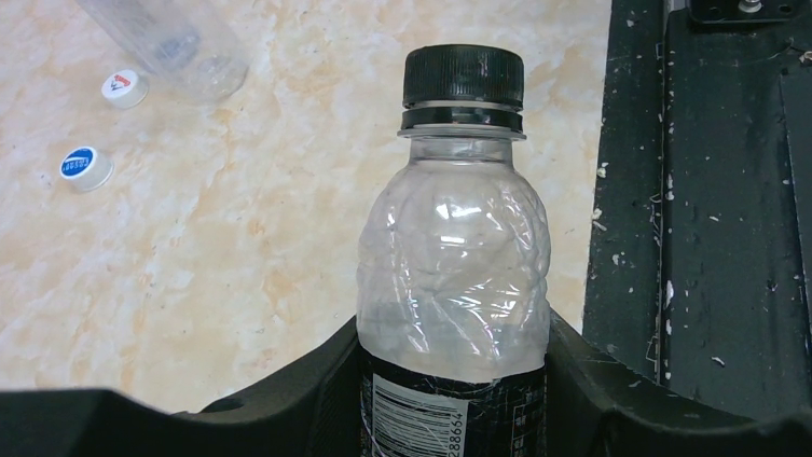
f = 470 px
When the loose blue cap at [83, 167] is spotted after the black cap at [463, 78] during a straight side-to-side glance across the photo, toward which side, right or left, is the glance moving?
a) right
b) left
b
If a push sent the loose blue cap at [83, 167] sliding away from the black cap at [463, 78], which direction would it head from the camera's viewpoint, left or right?
a) right
b) left
b
Which way, right or left, should the loose white cap at [123, 88] be pushed, as seen from the camera, to bring it to the middle of the picture?
a) left
b) right
b
If this photo were converted to a disparity image with closer points shown lighter, which would be lighter, the loose white cap at [123, 88] or the black cap at [463, 78]?
a) the black cap
b) the loose white cap
a
Looking at a transparency of this image from the side where it reads correctly, is the loose white cap at [123, 88] to the left or right?
a) left
b) right
a
